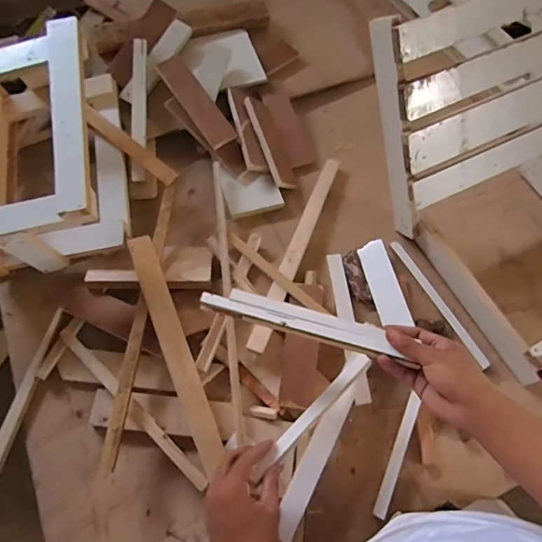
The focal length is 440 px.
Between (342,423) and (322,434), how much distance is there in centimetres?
3.4

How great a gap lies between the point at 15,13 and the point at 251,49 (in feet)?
4.522

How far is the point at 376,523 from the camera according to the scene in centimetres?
61.0

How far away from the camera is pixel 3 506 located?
4.245 feet

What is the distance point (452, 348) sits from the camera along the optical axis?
0.525 m

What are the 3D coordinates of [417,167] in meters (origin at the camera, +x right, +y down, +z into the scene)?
(0.228, -0.162, 0.691)

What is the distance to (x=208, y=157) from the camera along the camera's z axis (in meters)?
0.866

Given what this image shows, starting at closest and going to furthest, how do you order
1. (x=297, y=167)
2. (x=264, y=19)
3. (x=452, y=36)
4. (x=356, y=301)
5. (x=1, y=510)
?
(x=452, y=36)
(x=356, y=301)
(x=297, y=167)
(x=264, y=19)
(x=1, y=510)

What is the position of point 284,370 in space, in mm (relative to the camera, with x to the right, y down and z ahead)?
(21, 151, 669)

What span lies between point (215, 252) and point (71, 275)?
9.37 inches

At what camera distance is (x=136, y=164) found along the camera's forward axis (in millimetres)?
797

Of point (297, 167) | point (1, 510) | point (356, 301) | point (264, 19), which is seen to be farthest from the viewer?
point (1, 510)

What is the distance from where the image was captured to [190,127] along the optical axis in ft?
2.708

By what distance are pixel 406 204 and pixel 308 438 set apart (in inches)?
16.17

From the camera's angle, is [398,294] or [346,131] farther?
[346,131]

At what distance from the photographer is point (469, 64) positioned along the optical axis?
25.99 inches

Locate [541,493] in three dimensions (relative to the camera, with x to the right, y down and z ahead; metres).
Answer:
(0.267, 0.219, 0.437)

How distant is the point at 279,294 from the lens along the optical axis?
2.354 ft

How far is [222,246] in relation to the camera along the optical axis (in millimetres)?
747

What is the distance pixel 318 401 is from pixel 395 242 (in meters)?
0.332

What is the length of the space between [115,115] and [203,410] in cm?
56.8

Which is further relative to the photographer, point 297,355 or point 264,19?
point 264,19

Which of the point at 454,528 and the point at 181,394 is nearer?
the point at 454,528
